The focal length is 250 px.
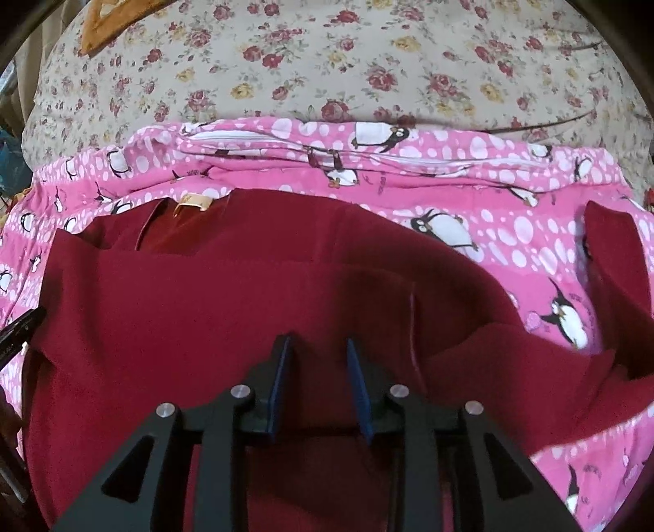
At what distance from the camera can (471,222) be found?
179 millimetres

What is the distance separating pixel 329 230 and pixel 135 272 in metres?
0.16

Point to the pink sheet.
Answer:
[531, 254]

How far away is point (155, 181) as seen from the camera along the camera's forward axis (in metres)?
0.25

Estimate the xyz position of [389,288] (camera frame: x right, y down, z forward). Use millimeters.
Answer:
(43, 5, 141)

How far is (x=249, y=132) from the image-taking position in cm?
19.8

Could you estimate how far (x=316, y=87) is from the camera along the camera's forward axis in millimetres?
189

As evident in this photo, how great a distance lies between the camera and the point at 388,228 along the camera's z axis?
15.8 centimetres

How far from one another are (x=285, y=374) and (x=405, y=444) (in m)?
0.06

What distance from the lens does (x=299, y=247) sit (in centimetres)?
17.5

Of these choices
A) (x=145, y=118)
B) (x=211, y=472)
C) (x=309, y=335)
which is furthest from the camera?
(x=145, y=118)

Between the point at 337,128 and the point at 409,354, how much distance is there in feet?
0.63

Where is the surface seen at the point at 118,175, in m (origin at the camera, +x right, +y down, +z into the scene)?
(-0.264, -0.139, 0.236)

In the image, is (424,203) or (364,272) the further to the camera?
(424,203)

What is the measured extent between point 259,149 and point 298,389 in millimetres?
205

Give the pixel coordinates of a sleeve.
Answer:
(613, 254)

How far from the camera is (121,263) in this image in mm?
173

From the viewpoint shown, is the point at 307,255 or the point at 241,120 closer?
the point at 307,255

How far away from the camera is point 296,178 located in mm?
213
